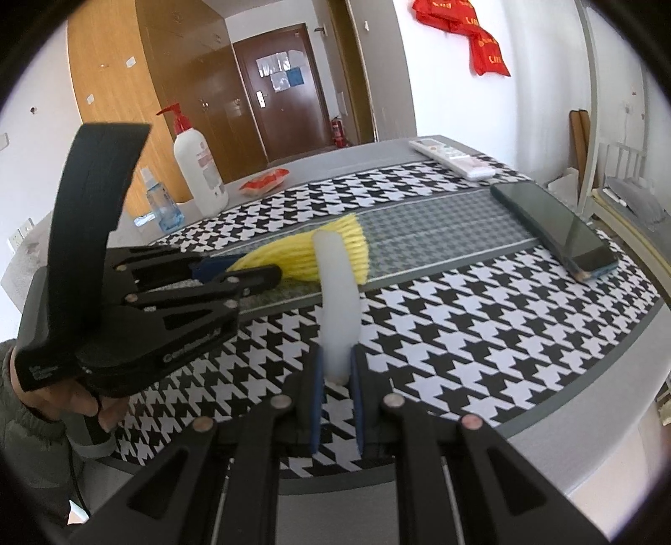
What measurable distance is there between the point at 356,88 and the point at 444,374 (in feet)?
9.118

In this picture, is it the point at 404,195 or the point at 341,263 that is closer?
the point at 341,263

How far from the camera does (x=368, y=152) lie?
427mm

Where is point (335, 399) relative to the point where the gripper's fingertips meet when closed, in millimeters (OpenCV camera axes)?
(-1, 26, 2)

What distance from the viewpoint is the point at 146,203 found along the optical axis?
1.225 meters

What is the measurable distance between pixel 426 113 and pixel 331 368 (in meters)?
1.365

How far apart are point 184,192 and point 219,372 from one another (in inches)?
58.17

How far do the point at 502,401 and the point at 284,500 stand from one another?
122mm

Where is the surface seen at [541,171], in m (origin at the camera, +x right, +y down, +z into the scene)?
(1.472, -0.815, 1.256)

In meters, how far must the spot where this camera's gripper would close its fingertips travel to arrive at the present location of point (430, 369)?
0.053

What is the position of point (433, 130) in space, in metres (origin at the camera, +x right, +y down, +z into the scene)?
(0.509, -0.808, 1.093)

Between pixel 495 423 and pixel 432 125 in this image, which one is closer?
pixel 495 423

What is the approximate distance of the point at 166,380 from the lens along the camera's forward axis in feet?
0.519

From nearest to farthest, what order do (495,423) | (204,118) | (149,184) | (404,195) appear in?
(495,423)
(404,195)
(149,184)
(204,118)

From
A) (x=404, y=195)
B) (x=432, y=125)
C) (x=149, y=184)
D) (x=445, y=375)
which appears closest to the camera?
(x=445, y=375)

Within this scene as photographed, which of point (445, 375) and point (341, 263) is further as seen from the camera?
point (341, 263)

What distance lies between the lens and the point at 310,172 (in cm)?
40.2

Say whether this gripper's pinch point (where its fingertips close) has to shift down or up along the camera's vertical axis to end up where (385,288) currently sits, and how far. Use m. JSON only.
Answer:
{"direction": "up", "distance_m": 0.034}

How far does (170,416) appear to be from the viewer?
135 mm

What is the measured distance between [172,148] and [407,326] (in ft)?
4.968

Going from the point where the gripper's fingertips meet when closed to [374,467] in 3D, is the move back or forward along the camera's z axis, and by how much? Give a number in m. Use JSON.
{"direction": "back", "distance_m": 0.030}

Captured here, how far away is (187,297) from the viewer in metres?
0.116

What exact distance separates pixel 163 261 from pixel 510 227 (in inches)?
11.53

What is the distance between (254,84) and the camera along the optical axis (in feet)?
8.548

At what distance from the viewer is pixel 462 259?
0.186 m

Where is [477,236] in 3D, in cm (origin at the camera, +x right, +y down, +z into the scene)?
(12.6, -4.4, 20.3)

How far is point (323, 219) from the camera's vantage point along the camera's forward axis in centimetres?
27.4
